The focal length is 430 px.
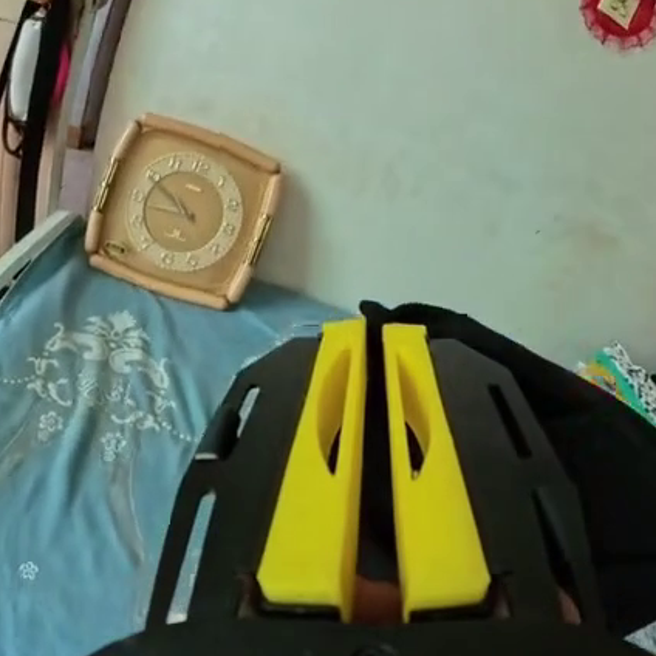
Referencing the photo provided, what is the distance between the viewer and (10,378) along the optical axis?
0.678 m

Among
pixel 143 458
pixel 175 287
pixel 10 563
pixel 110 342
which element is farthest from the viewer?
pixel 175 287

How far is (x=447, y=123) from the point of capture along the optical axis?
104.3 centimetres

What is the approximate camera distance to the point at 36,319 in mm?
807

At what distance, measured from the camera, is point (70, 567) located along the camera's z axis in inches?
19.35

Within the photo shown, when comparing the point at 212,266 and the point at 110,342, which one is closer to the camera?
the point at 110,342

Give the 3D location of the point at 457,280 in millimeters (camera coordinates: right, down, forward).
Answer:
(402, -150, 1316)

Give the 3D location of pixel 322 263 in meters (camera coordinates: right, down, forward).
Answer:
(-0.017, -0.187, 1.262)

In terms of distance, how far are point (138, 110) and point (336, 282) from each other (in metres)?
0.733

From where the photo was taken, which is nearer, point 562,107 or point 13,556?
point 13,556

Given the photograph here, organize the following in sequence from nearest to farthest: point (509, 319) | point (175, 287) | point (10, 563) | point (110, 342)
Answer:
point (10, 563) < point (110, 342) < point (175, 287) < point (509, 319)

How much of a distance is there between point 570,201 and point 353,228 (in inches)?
26.77

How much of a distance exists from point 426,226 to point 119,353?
86.8 centimetres

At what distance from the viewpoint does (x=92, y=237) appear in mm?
990

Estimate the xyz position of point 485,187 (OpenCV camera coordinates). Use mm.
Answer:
(440, -402, 1148)

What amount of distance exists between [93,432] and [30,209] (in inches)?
25.55

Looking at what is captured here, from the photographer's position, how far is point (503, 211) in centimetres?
119.2

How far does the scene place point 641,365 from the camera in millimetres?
1594

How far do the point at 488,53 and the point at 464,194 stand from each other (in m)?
0.394

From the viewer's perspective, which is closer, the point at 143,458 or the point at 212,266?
the point at 143,458

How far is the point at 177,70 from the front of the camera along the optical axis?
93.7cm

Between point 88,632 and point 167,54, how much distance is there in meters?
1.155

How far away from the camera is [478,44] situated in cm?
92.4
